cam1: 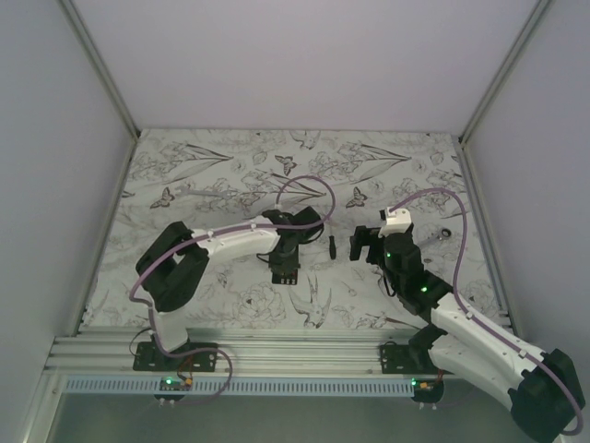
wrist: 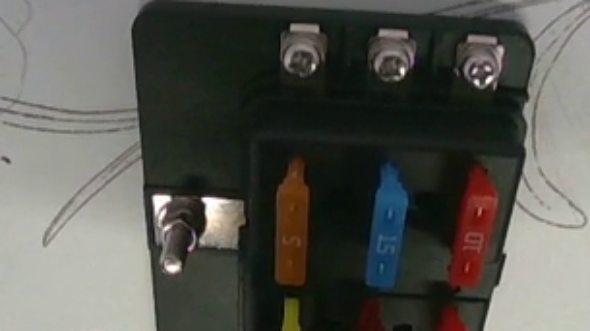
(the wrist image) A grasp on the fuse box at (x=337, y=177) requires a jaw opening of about 70 mm.
